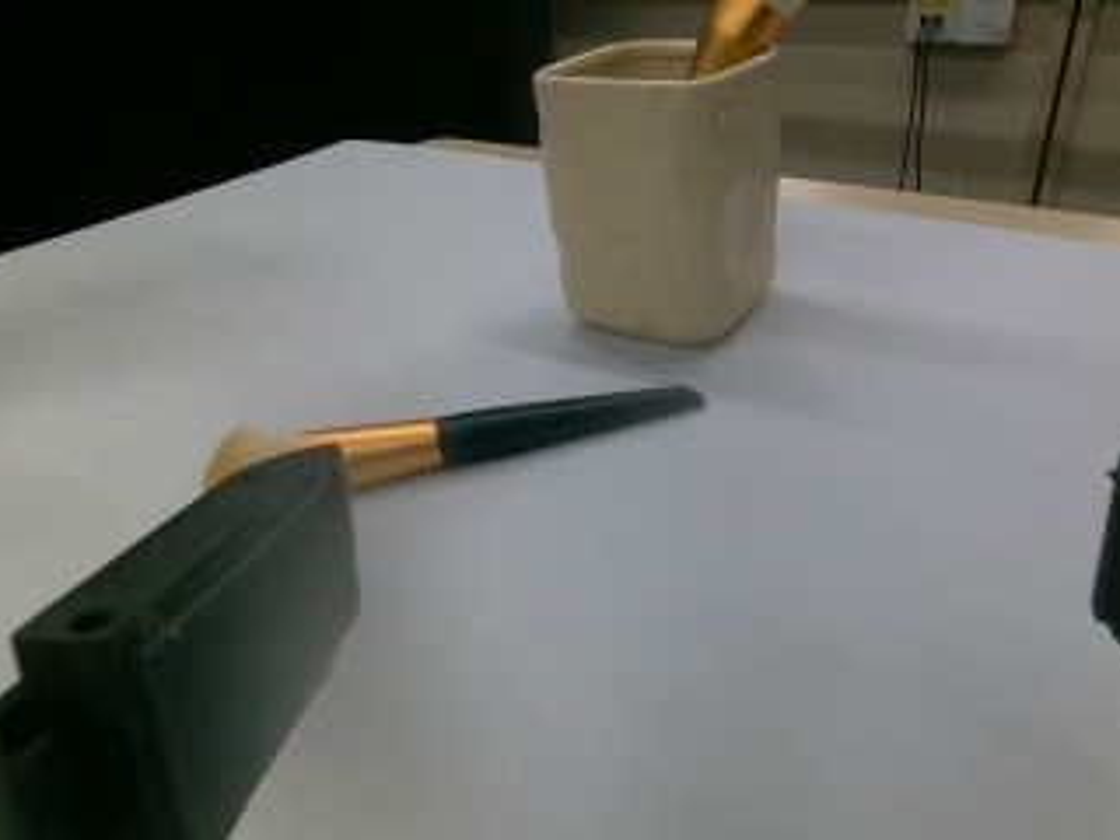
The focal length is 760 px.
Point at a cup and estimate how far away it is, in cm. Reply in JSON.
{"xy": [666, 194], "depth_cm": 28.3}
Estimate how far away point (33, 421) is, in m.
0.32
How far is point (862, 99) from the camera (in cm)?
144.6
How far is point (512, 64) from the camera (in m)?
1.34
